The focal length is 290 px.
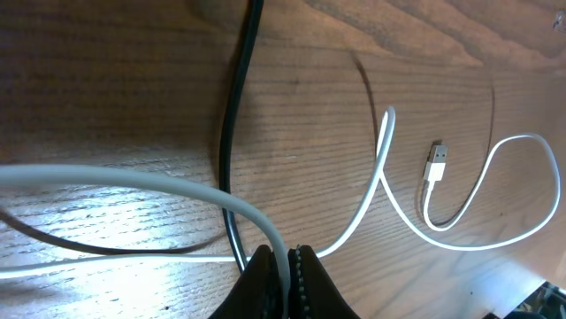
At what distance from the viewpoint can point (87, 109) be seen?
9.1cm

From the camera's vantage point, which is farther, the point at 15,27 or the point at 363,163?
the point at 363,163

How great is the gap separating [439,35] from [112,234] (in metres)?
0.20

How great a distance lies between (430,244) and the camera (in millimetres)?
263

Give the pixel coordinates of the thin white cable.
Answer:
(378, 167)

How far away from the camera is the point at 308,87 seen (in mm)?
134

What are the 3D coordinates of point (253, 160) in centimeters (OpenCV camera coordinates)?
(-1.4, 0.0, 13.1)

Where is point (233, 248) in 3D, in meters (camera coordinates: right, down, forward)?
(-0.024, 0.041, 0.134)

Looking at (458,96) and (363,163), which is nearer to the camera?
(363,163)

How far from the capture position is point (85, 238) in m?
0.10

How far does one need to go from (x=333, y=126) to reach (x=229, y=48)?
67 mm

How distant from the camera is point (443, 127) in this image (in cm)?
20.8

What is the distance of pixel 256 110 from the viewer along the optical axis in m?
0.12

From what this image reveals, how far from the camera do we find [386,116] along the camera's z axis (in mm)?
170

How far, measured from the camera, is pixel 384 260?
227mm

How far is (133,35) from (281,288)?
90mm

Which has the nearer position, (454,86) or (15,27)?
(15,27)

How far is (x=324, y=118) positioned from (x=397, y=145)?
0.222 feet
